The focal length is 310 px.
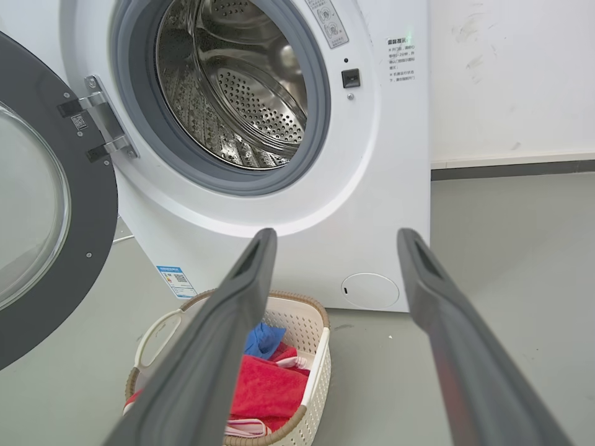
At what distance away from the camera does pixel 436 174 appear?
3.328 ft

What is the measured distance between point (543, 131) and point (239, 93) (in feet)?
2.899

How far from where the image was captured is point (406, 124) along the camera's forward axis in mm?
383

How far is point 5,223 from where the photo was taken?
463 mm

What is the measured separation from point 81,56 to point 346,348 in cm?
68.1

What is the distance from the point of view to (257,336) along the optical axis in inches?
20.75

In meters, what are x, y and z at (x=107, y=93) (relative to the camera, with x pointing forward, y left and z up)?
(0.521, 0.307, 0.211)

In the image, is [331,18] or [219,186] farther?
[219,186]

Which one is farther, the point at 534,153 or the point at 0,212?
the point at 534,153

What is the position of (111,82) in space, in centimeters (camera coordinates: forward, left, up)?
(50.7, 29.3, 22.4)

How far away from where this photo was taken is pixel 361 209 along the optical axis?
0.483 m

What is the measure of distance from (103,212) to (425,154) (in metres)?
0.533

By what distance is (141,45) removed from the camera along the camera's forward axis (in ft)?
1.593

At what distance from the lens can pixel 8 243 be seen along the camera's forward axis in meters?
0.470

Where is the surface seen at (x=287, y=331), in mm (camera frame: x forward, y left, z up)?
(596, 18, -208)

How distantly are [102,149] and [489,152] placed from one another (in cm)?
101.5

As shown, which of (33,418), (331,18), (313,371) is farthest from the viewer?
(33,418)

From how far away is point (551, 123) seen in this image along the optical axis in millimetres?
808

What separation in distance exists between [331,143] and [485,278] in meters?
0.495

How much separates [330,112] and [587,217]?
0.779 metres

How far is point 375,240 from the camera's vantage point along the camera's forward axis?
1.680 feet

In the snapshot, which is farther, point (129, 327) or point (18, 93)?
point (129, 327)

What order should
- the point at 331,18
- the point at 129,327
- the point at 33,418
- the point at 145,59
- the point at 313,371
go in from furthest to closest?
the point at 129,327
the point at 33,418
the point at 145,59
the point at 313,371
the point at 331,18
